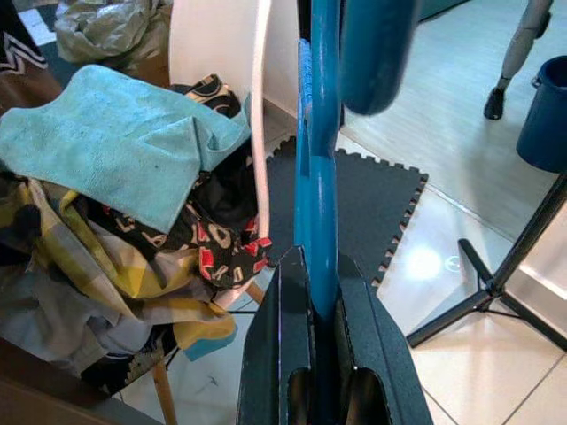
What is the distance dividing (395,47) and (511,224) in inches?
45.83

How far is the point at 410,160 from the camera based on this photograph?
124.0 cm

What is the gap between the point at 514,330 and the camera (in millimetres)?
852

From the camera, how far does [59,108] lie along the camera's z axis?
47.6cm

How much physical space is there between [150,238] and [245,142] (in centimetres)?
16.1

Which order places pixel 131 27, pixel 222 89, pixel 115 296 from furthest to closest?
pixel 131 27, pixel 222 89, pixel 115 296

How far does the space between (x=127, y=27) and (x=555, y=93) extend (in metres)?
1.507

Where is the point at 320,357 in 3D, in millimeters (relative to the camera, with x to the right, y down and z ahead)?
(8, 30, 73)

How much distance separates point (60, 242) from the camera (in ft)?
1.218

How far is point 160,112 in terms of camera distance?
0.476 metres

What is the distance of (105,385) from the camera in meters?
0.450

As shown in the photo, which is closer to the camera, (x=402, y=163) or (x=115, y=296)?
(x=115, y=296)

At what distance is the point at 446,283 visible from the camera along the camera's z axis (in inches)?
36.62

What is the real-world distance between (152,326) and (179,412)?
456 mm

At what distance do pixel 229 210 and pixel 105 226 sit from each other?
151 mm

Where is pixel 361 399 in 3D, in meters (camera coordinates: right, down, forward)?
(0.014, 0.035, 0.065)

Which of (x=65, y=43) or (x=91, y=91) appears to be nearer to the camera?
(x=91, y=91)

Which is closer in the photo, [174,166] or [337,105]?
[337,105]

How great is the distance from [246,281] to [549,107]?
1.057 meters

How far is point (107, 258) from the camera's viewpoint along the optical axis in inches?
15.50

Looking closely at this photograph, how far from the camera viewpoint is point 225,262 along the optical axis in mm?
443

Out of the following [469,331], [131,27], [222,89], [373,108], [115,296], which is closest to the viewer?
[373,108]

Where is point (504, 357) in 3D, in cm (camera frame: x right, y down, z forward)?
(50.7, 33.5, 81.6)
